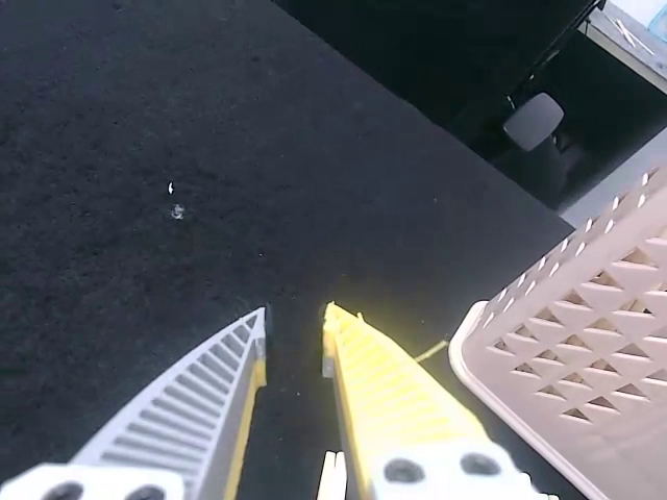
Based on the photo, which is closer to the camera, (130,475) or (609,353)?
(130,475)

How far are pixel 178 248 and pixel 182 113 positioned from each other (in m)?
0.106

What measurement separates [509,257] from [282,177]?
7.06 inches

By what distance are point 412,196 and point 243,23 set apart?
20.5cm

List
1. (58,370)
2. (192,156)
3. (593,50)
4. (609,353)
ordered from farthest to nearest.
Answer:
1. (593,50)
2. (192,156)
3. (609,353)
4. (58,370)

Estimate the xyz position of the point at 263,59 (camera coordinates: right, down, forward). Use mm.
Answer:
(-47, -147, 376)

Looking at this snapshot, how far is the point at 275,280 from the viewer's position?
0.815ft

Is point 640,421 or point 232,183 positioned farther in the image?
point 232,183

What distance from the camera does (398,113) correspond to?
1.368 ft

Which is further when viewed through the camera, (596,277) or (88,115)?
(88,115)

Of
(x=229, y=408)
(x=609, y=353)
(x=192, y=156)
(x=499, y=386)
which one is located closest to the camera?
(x=229, y=408)

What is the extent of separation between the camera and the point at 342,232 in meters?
0.293

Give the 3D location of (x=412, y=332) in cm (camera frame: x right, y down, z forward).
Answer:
(5.1, 4.9, 26.7)

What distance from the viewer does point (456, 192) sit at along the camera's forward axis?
1.244ft

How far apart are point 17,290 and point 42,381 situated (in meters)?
0.041

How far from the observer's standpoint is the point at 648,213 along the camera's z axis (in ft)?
0.594

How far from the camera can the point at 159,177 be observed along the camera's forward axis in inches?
10.16

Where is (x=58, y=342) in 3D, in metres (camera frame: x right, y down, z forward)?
(-0.103, 0.038, 0.186)

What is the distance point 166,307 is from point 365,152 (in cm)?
20.2

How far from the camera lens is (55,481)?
2.74 inches

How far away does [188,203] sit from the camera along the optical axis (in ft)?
0.838

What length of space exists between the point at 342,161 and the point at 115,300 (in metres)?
0.188

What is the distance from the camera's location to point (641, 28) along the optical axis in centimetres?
116.6
